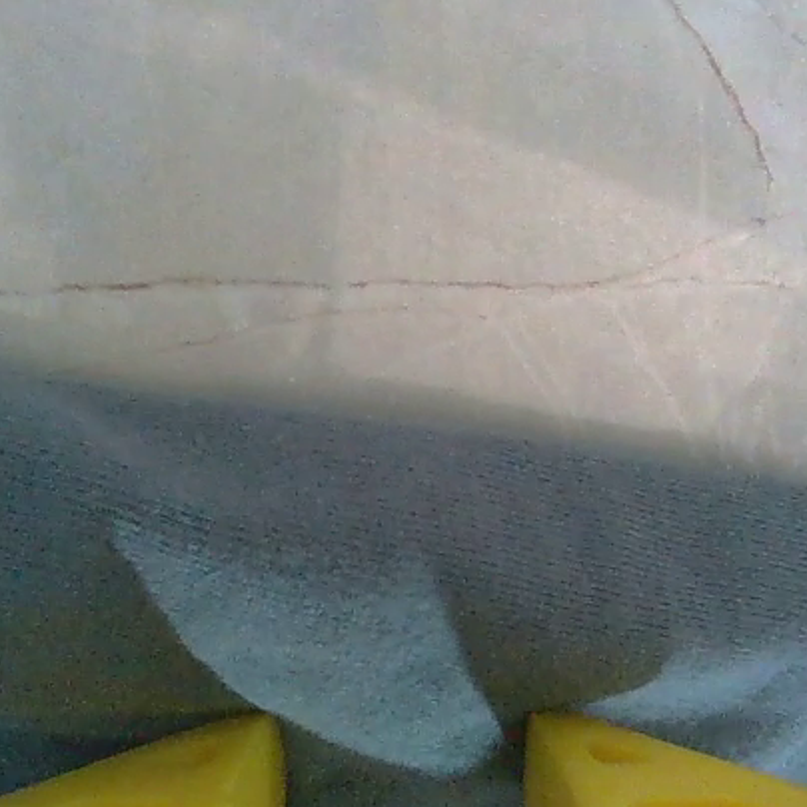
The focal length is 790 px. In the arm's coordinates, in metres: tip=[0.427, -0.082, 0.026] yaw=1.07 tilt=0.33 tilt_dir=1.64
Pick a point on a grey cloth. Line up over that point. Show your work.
Grey cloth: at (392, 586)
Where the gripper would land: (402, 754)
Gap right in the image: about -0.003 m
Gap up in the image: about 0.024 m
Image right, in the arm's axes = (cos(yaw), sin(yaw)) = (cos(1.07), sin(1.07)) = (0.480, 0.877)
Image up, in the arm's axes = (-sin(yaw), cos(yaw)) = (-0.877, 0.480)
Move = gap right * image right + gap up * image up = -0.003 * (0.480, 0.877) + 0.024 * (-0.877, 0.480) = (-0.022, 0.009) m
Target = tip + move = (0.427, -0.082) + (-0.022, 0.009) = (0.405, -0.073) m
Distance to move = sqrt((-0.022)^2 + 0.009^2) = 0.024 m
Lined up already (within 0.02 m)? 0.024 >= 0.02, so no
